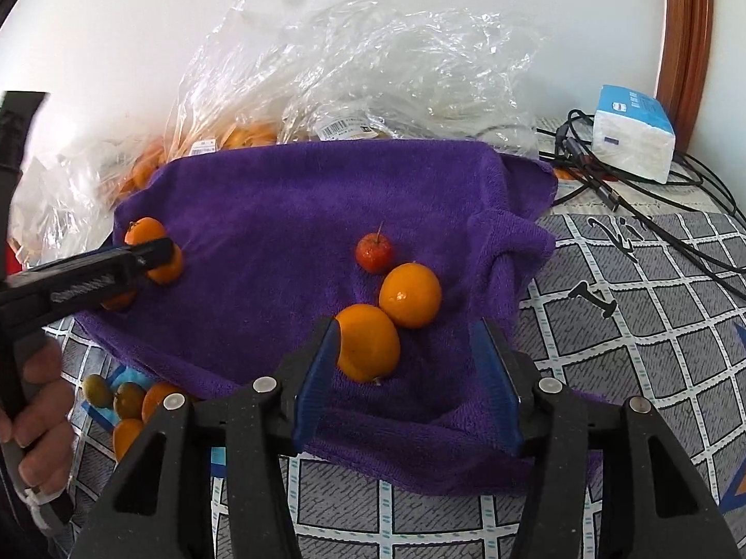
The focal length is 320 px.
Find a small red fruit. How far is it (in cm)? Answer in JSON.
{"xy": [374, 251], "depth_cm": 17.9}
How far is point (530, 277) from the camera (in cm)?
15.0
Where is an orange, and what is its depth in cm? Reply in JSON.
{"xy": [369, 342], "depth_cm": 12.9}
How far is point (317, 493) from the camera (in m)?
0.10
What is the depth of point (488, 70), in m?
0.27
